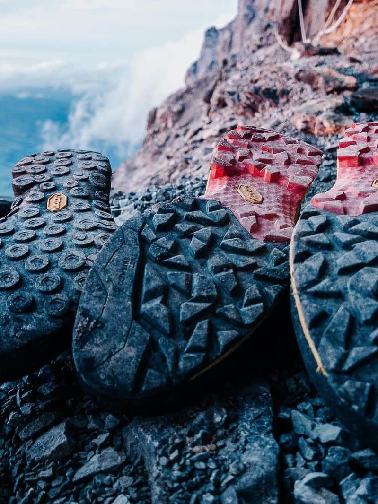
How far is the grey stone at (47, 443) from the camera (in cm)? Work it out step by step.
Endpoints: (29, 459), (69, 436)
Actual size ≈ 2.4 cm
Size in pixels = √((69 - 29)² + (459 - 436)²) = 46 px
Focal length ≈ 500 px
Distance from the camera = focal length · actual size / size in pixels = 500 · 2.4 / 46 = 26.1 cm
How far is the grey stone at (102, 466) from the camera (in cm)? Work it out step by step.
Endpoints: (72, 479), (125, 455)
Actual size ≈ 2.9 cm
Size in pixels = √((125 - 72)² + (479 - 455)²) = 58 px
Distance from the camera = focal length · actual size / size in pixels = 500 · 2.9 / 58 = 25.0 cm
